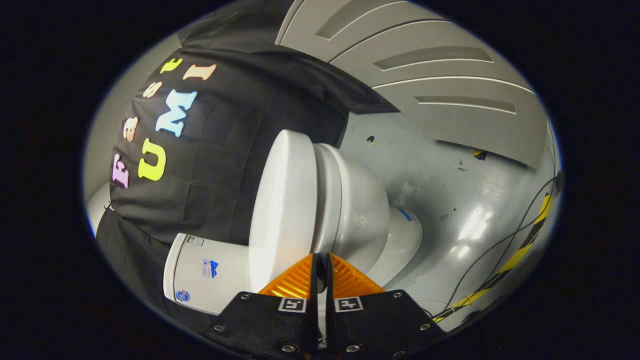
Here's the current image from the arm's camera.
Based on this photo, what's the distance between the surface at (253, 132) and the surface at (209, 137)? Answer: ~30.7 centimetres.
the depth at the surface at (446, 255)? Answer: ~36.2 centimetres.
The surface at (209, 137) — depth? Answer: ~82.1 centimetres.
